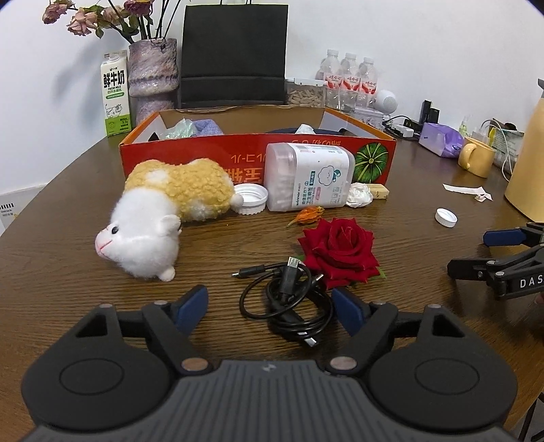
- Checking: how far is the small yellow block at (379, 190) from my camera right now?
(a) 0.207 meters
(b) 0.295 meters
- b
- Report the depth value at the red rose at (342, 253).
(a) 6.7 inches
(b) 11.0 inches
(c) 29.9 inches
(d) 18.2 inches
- a
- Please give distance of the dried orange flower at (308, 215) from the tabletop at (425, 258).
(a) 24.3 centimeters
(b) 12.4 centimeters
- b
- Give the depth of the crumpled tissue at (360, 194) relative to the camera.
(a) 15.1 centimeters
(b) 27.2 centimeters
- b
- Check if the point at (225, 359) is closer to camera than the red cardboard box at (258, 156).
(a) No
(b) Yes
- b
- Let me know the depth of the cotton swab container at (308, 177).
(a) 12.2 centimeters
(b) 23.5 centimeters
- b
